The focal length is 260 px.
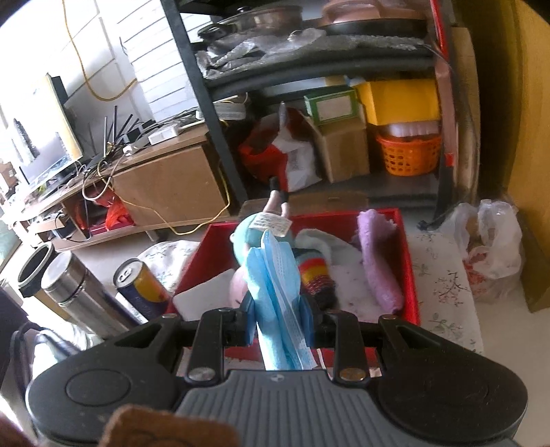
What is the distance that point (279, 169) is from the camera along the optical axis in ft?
2.33

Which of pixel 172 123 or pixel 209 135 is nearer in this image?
pixel 209 135

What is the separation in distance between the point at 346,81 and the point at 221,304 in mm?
761

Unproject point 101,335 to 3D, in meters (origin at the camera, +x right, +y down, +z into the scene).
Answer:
(-0.232, 0.128, 0.262)

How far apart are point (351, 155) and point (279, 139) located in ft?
0.66

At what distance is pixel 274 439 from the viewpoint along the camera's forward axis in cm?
3.7

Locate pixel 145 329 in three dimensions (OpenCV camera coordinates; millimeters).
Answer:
(-44, 30, 74)

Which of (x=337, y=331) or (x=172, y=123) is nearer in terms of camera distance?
(x=337, y=331)

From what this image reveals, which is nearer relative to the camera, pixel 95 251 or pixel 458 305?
pixel 458 305

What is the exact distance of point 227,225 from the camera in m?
0.38

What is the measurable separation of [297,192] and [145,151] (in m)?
0.48

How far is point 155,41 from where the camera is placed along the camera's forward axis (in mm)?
640

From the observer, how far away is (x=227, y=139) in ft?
1.93

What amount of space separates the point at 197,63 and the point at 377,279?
53.8cm

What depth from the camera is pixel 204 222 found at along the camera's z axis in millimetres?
777

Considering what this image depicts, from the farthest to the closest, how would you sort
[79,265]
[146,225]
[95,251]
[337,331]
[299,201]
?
[95,251] > [146,225] > [299,201] > [79,265] > [337,331]

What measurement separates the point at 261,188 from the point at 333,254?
476 mm

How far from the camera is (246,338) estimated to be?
0.09 metres

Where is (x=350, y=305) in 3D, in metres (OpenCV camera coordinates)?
(0.078, 0.071, 0.259)

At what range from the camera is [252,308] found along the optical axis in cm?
11.5

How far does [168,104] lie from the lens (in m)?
0.83

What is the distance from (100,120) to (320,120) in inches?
39.29

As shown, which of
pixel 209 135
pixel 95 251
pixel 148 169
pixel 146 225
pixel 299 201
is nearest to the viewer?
pixel 299 201
